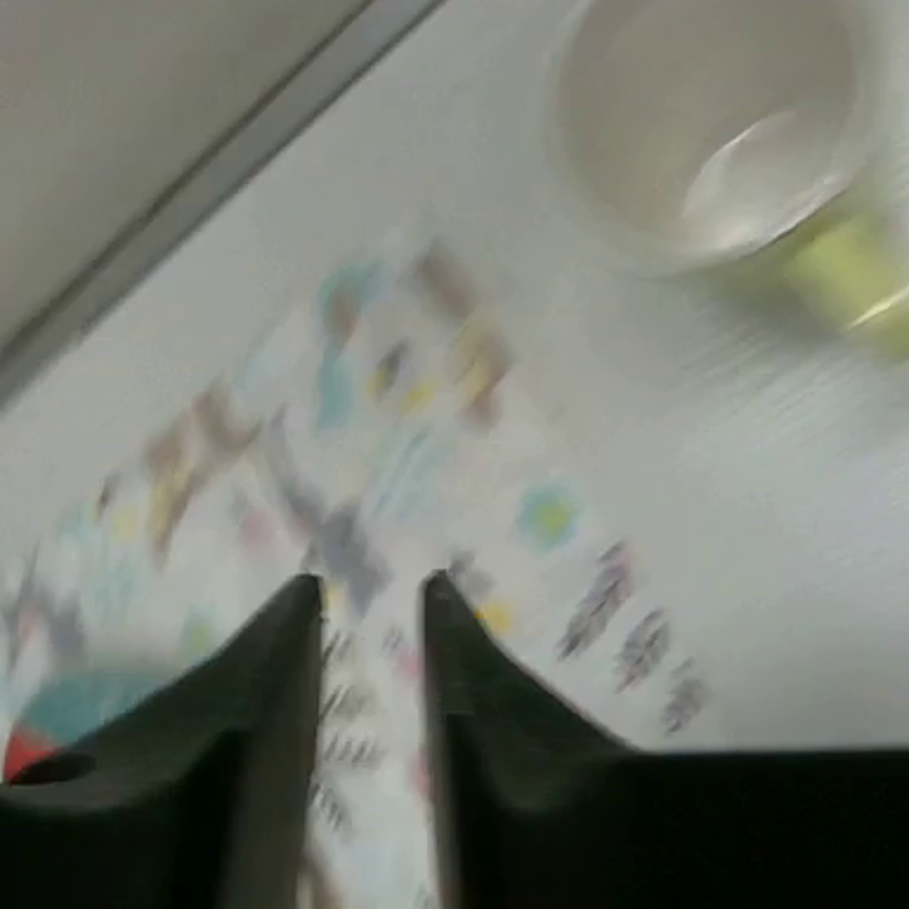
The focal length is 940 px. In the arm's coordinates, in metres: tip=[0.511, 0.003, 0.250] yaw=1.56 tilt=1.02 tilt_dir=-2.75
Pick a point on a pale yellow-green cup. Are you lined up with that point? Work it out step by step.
Pale yellow-green cup: at (678, 135)
Going straight down, the gripper lands at: (715, 539)
Gap right in the picture ≈ 0.005 m, after correcting for the viewing angle (in raw pixels, the point is left of the landing spot)
Gap up in the picture ≈ 0.126 m
Picture right, in the arm's axes = (cos(yaw), sin(yaw)) = (cos(1.56), sin(1.56)) = (0.011, 1.000)
Picture up, in the arm's axes = (-sin(yaw), cos(yaw)) = (-1.000, 0.011)
Move = gap right × picture right + gap up × picture up = 0.005 × (0.011, 1.000) + 0.126 × (-1.000, 0.011) = (-0.126, 0.006) m
Target = tip + move = (0.511, 0.003) + (-0.126, 0.006) = (0.385, 0.009) m
Distance to move = √((-0.126)² + 0.006²) = 0.126 m
Lined up (within 0.02 m)? 0.126 ≥ 0.02, so no
